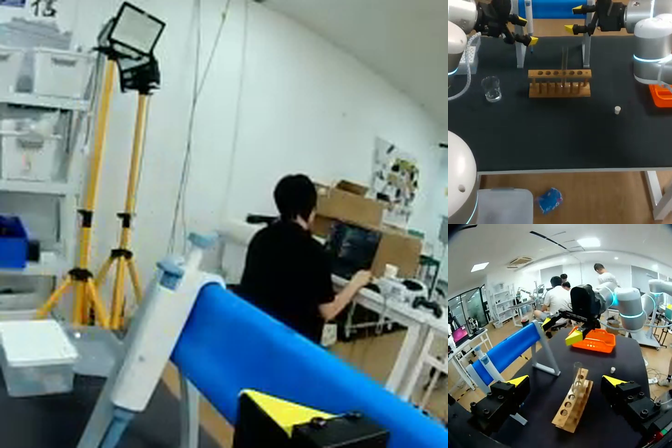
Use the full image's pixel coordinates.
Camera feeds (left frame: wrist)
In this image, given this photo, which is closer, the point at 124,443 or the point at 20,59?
the point at 124,443

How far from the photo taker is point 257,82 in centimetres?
296.2

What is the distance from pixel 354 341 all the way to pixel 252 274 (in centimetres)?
194.9

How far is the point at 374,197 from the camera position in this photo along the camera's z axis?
13.680 ft

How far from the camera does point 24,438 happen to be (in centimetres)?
37.5

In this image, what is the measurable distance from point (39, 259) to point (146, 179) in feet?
3.203

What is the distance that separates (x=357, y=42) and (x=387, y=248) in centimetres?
192.0

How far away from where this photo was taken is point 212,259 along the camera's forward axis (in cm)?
293.7

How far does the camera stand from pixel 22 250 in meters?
1.602

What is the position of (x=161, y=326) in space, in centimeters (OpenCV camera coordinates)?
(-4.3, 7.3, 26.6)

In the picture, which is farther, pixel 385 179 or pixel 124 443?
pixel 385 179

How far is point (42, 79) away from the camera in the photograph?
1.579m

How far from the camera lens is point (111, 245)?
2456 millimetres

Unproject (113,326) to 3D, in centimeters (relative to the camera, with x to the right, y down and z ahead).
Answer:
(-63.3, 60.4, 213.0)

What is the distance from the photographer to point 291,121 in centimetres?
324.6

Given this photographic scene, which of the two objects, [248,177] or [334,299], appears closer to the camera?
[334,299]

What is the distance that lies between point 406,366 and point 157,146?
1987 mm
